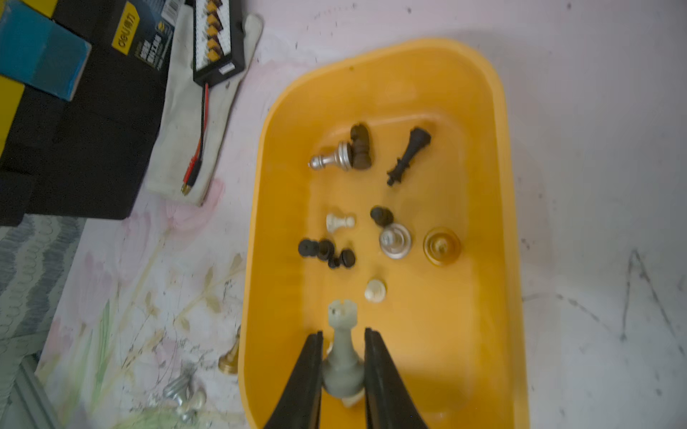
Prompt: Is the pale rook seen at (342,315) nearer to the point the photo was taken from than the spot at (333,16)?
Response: yep

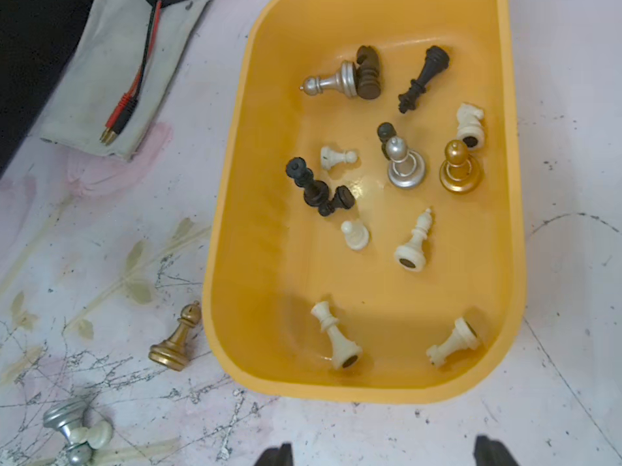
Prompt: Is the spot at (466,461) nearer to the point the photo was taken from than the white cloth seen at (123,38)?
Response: yep

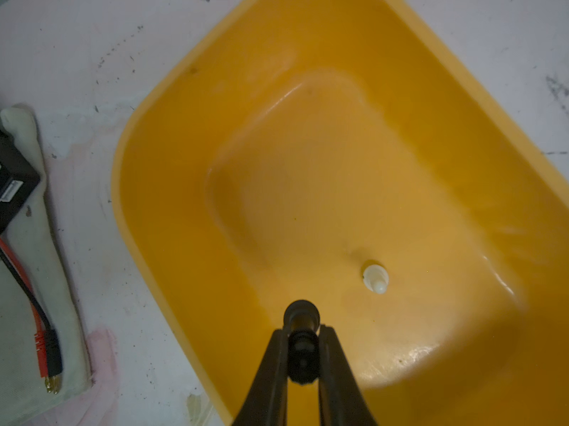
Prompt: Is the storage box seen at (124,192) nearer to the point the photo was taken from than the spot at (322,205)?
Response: yep

